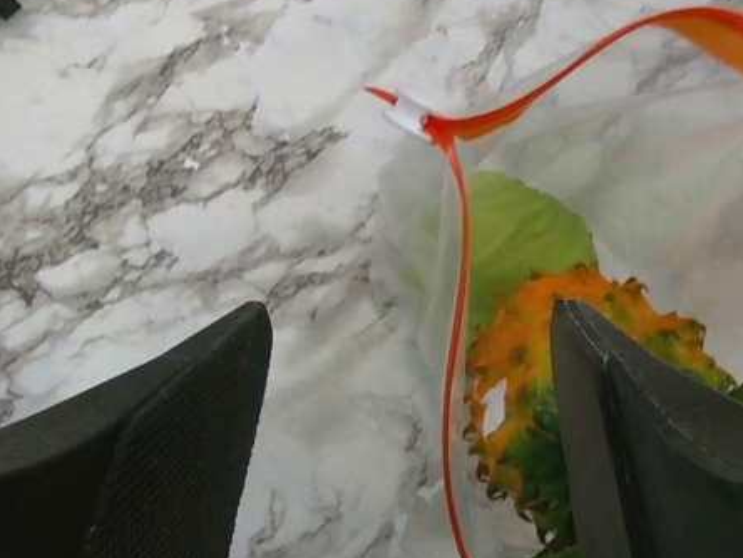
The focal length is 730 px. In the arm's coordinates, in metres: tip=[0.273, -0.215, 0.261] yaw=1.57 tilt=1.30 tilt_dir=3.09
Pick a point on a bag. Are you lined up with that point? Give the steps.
Bag: pixel (608, 195)
Where the gripper would land, going straight down: (331, 456)
Error right in the image ≈ 0.165 m
Error up in the image ≈ 0.162 m
Image right, in the arm's axes = (cos(yaw), sin(yaw)) = (cos(1.57), sin(1.57)) = (0.001, 1.000)
Image up, in the arm's axes = (-sin(yaw), cos(yaw)) = (-1.000, 0.001)
Move = error right × image right + error up × image up = 0.165 × (0.001, 1.000) + 0.162 × (-1.000, 0.001) = (-0.162, 0.165) m
Goal = tip + move = (0.273, -0.215) + (-0.162, 0.165) = (0.111, -0.050) m
Distance to move = √((-0.162)² + 0.165²) = 0.231 m
Lined up (within 0.02 m)? 0.231 ≥ 0.02, so no
